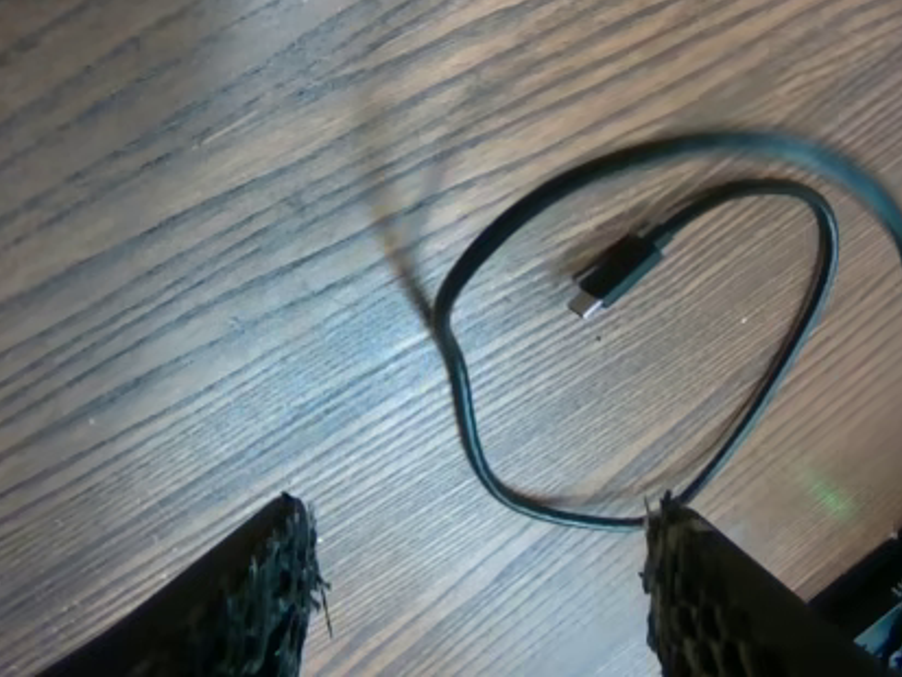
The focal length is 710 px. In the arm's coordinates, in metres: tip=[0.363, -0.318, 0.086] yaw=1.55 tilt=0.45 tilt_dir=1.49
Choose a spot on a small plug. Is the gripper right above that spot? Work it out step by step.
Small plug: pixel (627, 260)
Spot straight below the gripper: (320, 264)
Gap right in the image ~ 0.086 m
Gap up in the image ~ -0.015 m
Image right, in the arm's axes = (cos(yaw), sin(yaw)) = (cos(1.55), sin(1.55)) = (0.021, 1.000)
Image up, in the arm's axes = (-sin(yaw), cos(yaw)) = (-1.000, 0.021)
Move = gap right * image right + gap up * image up = 0.086 * (0.021, 1.000) + (-0.015) * (-1.000, 0.021) = (0.017, 0.086) m
Goal = tip + move = (0.363, -0.318) + (0.017, 0.086) = (0.380, -0.232) m
Length of the move = sqrt(0.017**2 + 0.086**2) = 0.088 m
Lined up (within 0.02 m)? 0.088 >= 0.02, so no
